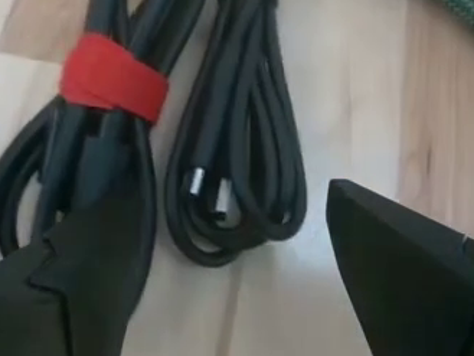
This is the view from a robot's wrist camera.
From one end to the other, the red strap at (114, 77) is roughly 2.8 cm.
The physical width of the red strap at (114, 77) comes out to 1.7 cm.
